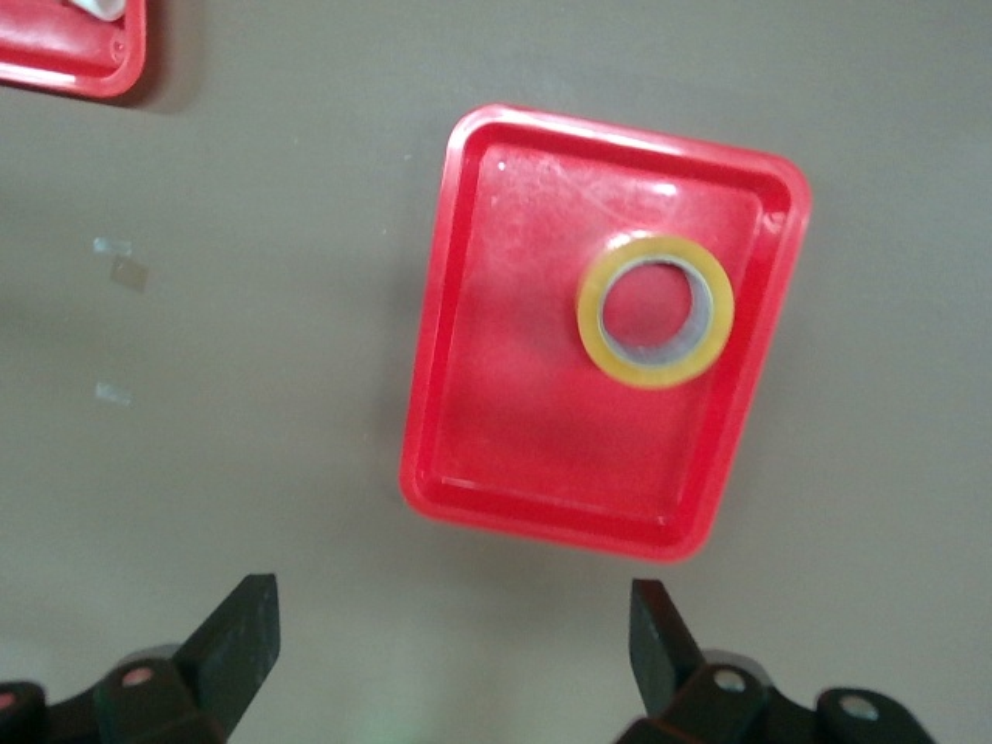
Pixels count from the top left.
Would a photo of the red tray located at (529, 442) taken from the same distance as one of the tape show it larger?
Answer:
Yes.
Does the red tray located at (529, 442) need a bigger clear spot on the shelf than the tape before the robot sets it down?
Answer:
Yes.
Should a rope on the tape be pulled leftwards to centre it in the frame?
Answer:
Yes.
